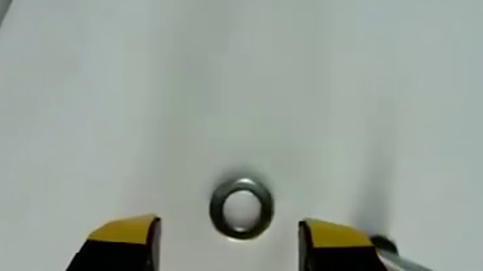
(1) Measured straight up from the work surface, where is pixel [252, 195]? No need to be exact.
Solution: 0.00 m
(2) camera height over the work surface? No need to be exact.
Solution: 0.15 m
